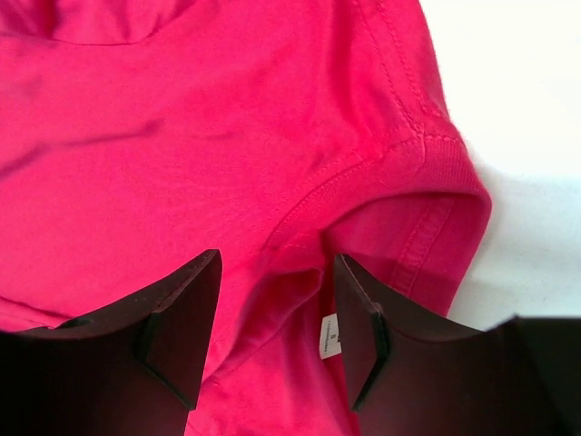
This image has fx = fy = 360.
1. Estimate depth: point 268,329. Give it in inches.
7.2
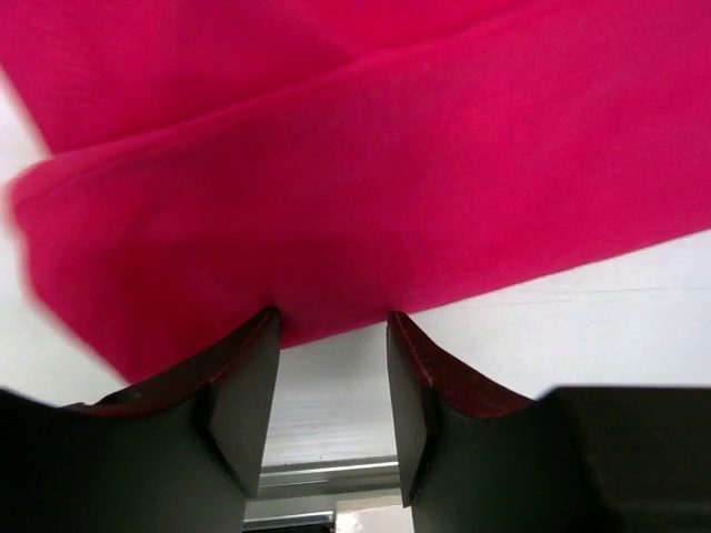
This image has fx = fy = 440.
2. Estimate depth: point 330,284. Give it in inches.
5.9
